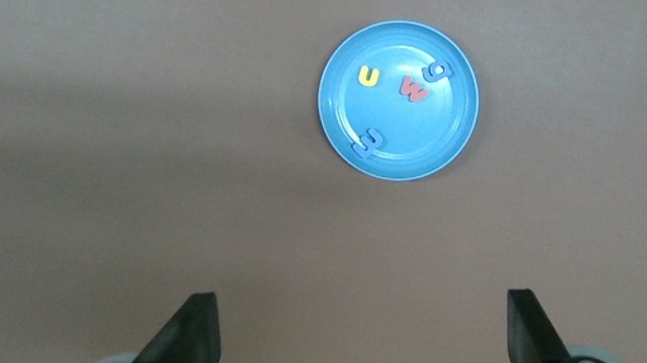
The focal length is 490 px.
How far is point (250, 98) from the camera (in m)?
0.634
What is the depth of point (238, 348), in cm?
66.7
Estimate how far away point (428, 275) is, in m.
0.647
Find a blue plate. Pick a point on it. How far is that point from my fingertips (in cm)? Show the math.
Where the fingertips would meet: pixel (364, 297), depth ~ 16.4 cm
Blue plate: pixel (398, 92), depth ~ 62.2 cm
Ahead = object depth - fingertip depth = 62.2 - 16.4 = 45.8 cm
Right of the fingertips ~ 1.3 cm
Down from the fingertips ~ -9.4 cm
Total distance = sqrt(ahead**2 + right**2 + down**2) = sqrt(45.8**2 + 1.3**2 + (-9.4)**2) = 46.8 cm
